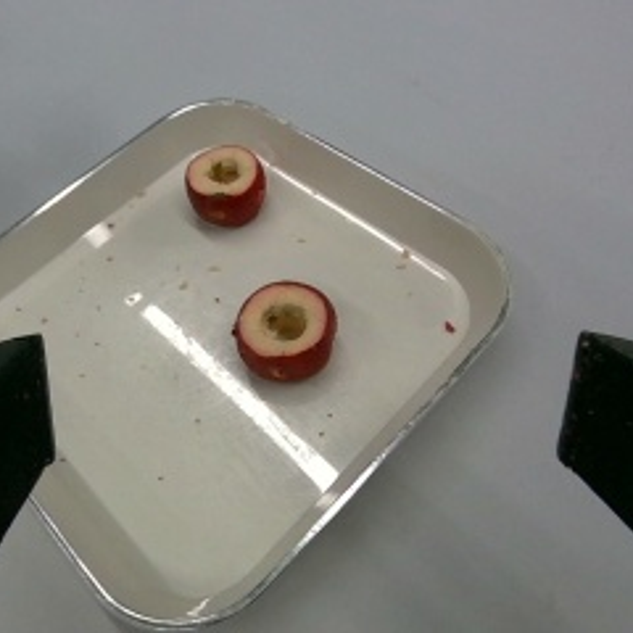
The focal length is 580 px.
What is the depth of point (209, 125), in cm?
23.3
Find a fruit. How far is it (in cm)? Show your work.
Position in the image: (286, 325)
Opposite edges: (274, 377), (295, 282)
Span in the image = √((295 - 274)² + (377 - 282)²) = 97 px
True span ≈ 2.9 cm
Depth = focal length · true span / span in the image = 580 · 2.9 / 97 = 17.3 cm
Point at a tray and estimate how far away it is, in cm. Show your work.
Position in the image: (212, 465)
Opposite edges: (36, 504), (371, 168)
Span in the image = √((371 - 36)² + (504 - 168)²) = 474 px
True span ≈ 15.0 cm
Depth = focal length · true span / span in the image = 580 · 15.0 / 474 = 18.4 cm
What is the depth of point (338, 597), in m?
0.147
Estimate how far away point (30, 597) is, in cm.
15.7
